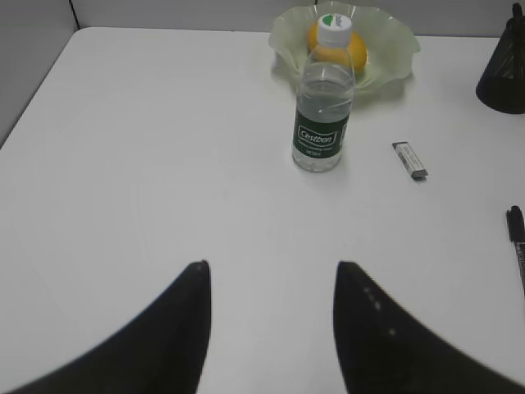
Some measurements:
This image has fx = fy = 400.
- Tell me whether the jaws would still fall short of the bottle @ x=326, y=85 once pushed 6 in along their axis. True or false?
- true
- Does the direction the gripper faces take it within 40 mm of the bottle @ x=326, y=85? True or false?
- false
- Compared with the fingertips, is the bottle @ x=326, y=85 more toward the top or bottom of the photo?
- top
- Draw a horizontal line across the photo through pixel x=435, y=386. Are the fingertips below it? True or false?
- false
